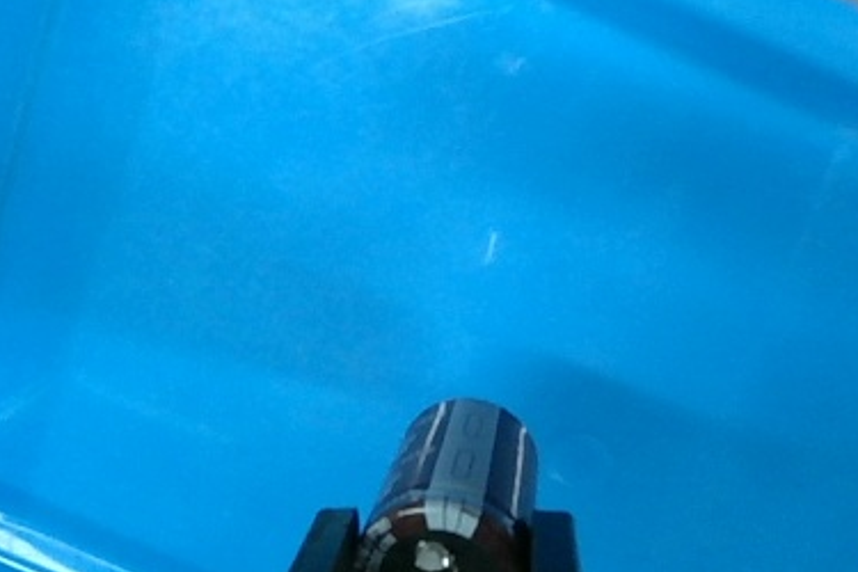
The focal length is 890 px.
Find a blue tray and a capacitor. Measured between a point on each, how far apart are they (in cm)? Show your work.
Blue tray: at (294, 117), depth ≈ 22.5 cm
Capacitor: at (447, 541), depth ≈ 14.2 cm
Offset in the image plane ≈ 9.2 cm
Depth offset = 22.5 − 14.2 = 8.3 cm
Distance = √(offset in the image plane² + depth offset²) = √(9.2² + 8.3²) = 12.4 cm
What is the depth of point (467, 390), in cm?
24.3
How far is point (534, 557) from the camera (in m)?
0.143
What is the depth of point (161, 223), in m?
0.235
